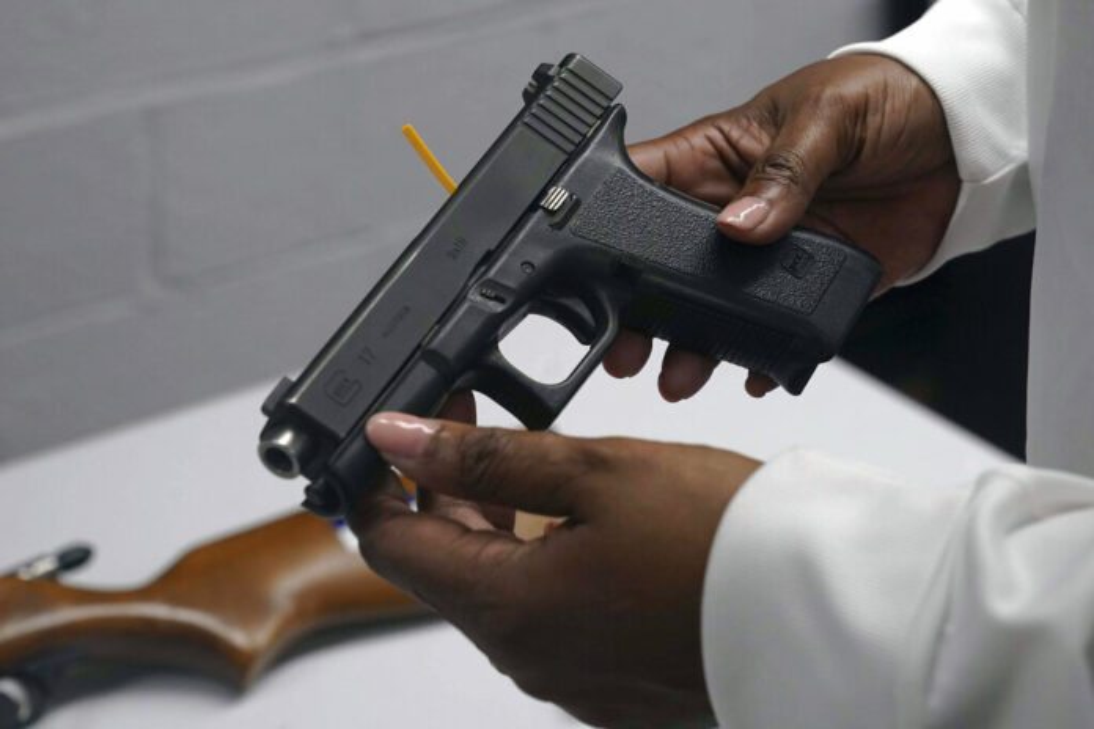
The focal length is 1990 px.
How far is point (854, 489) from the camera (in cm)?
55.1
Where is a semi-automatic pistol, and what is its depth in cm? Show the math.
Position in the image: (566, 275)
Opposite edges: (264, 402), (863, 252)
Size in the image = √((863 - 264)² + (402 - 252)²) = 617 px
Physical size ≈ 21.3 cm
Distance = focal length · physical size / size in the image = 1990 · 21.3 / 617 = 68.7 cm
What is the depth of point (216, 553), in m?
0.800
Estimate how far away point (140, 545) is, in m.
0.848
